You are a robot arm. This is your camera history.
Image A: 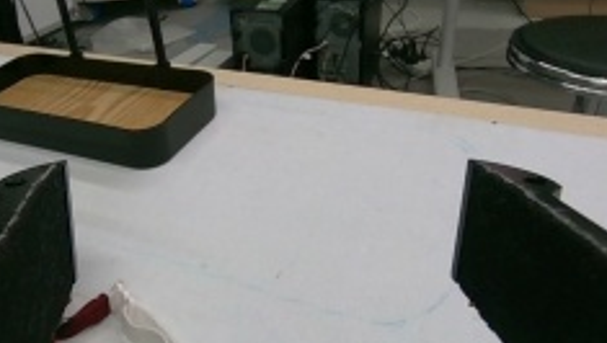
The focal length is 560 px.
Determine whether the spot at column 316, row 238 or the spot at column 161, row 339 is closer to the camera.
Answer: spot at column 161, row 339
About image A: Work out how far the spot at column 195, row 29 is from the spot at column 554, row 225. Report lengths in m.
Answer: 2.686
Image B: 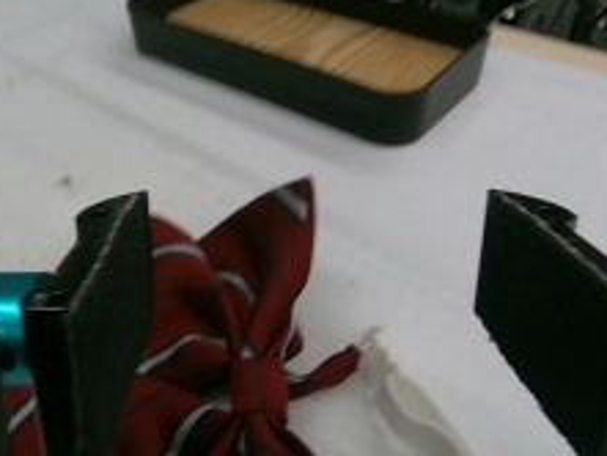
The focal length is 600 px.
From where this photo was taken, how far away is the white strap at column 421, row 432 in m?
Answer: 0.174
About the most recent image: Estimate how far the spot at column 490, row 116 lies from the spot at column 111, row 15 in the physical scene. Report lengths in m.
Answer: 0.272
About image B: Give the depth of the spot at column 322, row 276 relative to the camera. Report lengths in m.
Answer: 0.226
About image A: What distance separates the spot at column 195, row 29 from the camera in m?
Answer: 2.622
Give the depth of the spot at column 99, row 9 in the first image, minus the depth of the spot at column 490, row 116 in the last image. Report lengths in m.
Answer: 2.552
